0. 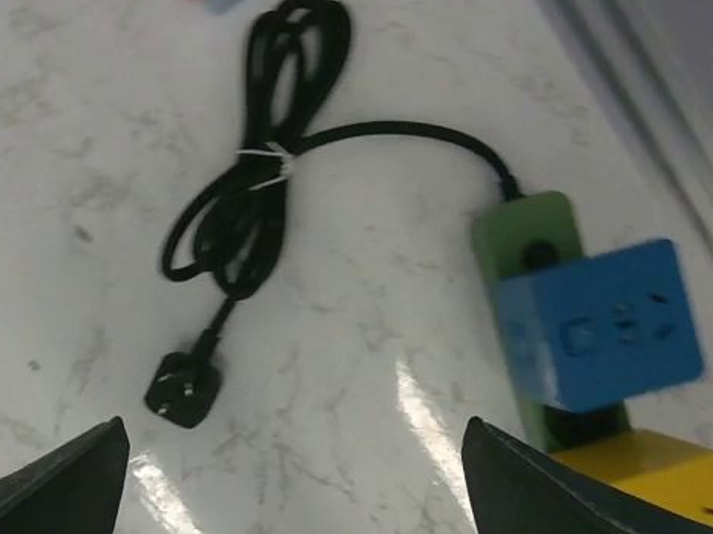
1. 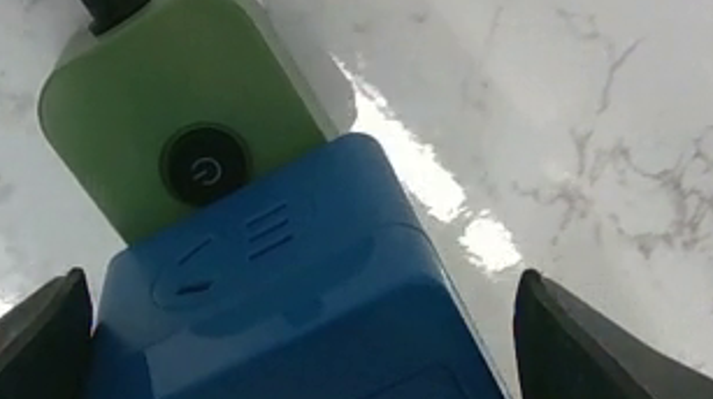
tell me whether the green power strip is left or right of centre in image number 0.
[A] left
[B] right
[B] right
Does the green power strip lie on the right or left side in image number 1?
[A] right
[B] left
[B] left
